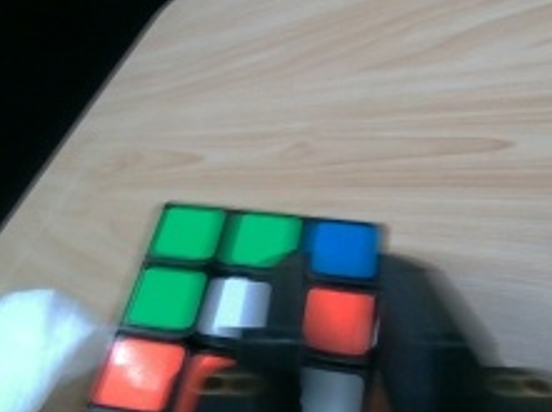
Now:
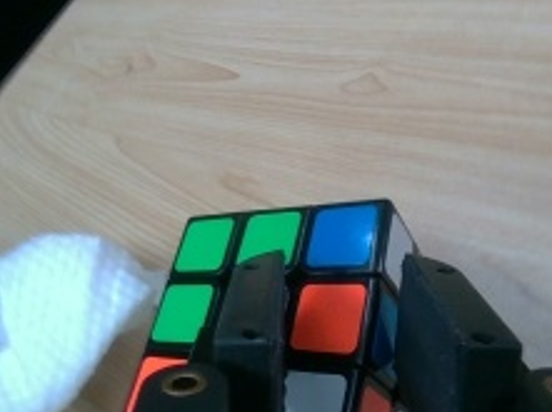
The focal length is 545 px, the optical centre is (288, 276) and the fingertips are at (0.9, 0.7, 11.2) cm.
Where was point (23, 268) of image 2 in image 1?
out of view
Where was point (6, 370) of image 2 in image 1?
out of view
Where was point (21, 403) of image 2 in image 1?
out of view
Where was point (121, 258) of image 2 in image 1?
[73, 305]
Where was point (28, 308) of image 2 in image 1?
out of view
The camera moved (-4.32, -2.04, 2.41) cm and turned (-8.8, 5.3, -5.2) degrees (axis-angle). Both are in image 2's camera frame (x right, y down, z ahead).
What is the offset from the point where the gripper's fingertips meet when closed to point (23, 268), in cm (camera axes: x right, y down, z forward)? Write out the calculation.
Match in image 1: out of view, so can't triangulate
Depth by eye ≈ 15.1 cm
Right of the camera = (x - centre x) * depth / focal length = (23 - 288) * 15.1 / 545 = -7.3 cm
Down from the camera = (y - centre y) * depth / focal length = (268 - 276) * 15.1 / 545 = -0.2 cm
Offset = (right, down, depth) - fingertips = (-7.3, -0.2, 15.1) - (0.9, 0.7, 11.2) = (-8.2, -0.9, 3.9) cm
Is that point where the fingertips would close? no
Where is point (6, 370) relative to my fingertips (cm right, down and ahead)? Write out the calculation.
Match in image 1: out of view, so can't triangulate
Depth by eye ≈ 14.6 cm
Right of the camera = (x - centre x) * depth / focal length = (6 - 288) * 14.6 / 545 = -7.6 cm
Down from the camera = (y - centre y) * depth / focal length = (370 - 276) * 14.6 / 545 = 2.5 cm
Offset = (right, down, depth) - fingertips = (-7.6, 2.5, 14.6) - (0.9, 0.7, 11.2) = (-8.5, 1.8, 3.4) cm
Is that point where the fingertips would close? no
